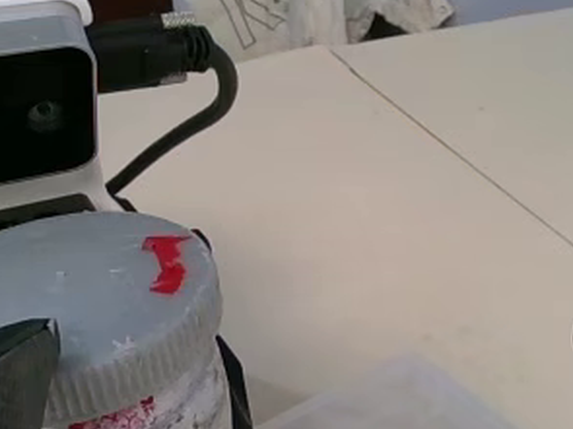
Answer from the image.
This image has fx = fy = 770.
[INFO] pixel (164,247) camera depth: 130 mm
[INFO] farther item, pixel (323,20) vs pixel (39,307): pixel (323,20)
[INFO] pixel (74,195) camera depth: 199 mm
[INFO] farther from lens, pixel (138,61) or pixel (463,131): pixel (463,131)
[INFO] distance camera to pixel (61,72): 168 mm
